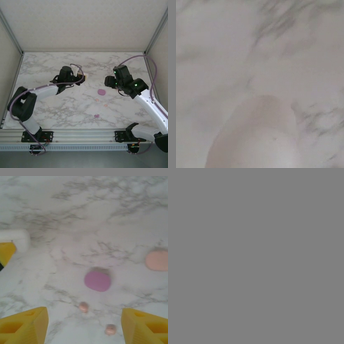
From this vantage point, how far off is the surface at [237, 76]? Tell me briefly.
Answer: Around 284 millimetres.
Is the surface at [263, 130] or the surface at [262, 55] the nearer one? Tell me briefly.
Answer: It's the surface at [263, 130].
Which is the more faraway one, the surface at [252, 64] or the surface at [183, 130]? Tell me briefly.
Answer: The more distant is the surface at [252, 64].
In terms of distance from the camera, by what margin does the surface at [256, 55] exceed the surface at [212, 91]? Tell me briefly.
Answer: Depth difference is 42 millimetres.
